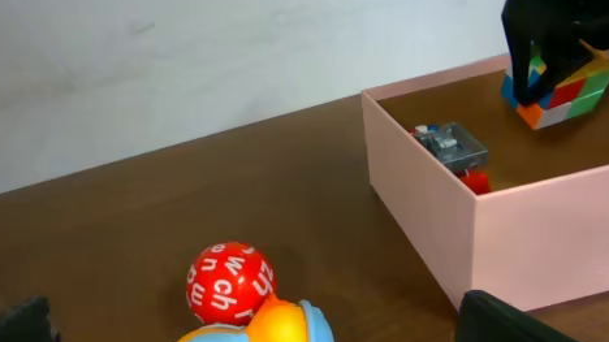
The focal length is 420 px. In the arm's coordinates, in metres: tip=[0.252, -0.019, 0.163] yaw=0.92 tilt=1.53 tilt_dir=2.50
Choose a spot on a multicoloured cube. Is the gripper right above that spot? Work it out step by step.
Multicoloured cube: pixel (573, 100)
Spot straight below the gripper: below the image
Error right in the image ≈ 0.225 m
Error up in the image ≈ 0.238 m
Image right, in the arm's axes = (cos(yaw), sin(yaw)) = (cos(0.92), sin(0.92)) = (0.606, 0.796)
Image up, in the arm's axes = (-sin(yaw), cos(yaw)) = (-0.796, 0.606)
Move = error right · image right + error up · image up = 0.225 · (0.606, 0.796) + 0.238 · (-0.796, 0.606) = (-0.053, 0.323) m
Goal = tip + move = (0.252, -0.019) + (-0.053, 0.323) = (0.199, 0.304) m
Distance to move = √((-0.053)² + 0.323²) = 0.327 m
Lined up (within 0.02 m)? 0.327 ≥ 0.02, so no
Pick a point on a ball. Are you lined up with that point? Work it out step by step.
Ball: pixel (230, 282)
Spot straight below the gripper: below the image
Error right in the image ≈ -0.047 m
Error up in the image ≈ 0.146 m
Image right, in the arm's axes = (cos(yaw), sin(yaw)) = (cos(0.92), sin(0.92)) = (0.606, 0.796)
Image up, in the arm's axes = (-sin(yaw), cos(yaw)) = (-0.796, 0.606)
Move = error right · image right + error up · image up = -0.047 · (0.606, 0.796) + 0.146 · (-0.796, 0.606) = (-0.145, 0.051) m
Goal = tip + move = (0.252, -0.019) + (-0.145, 0.051) = (0.107, 0.032) m
Distance to move = √((-0.145)² + 0.051²) = 0.154 m
Lined up (within 0.02 m)? 0.154 ≥ 0.02, so no
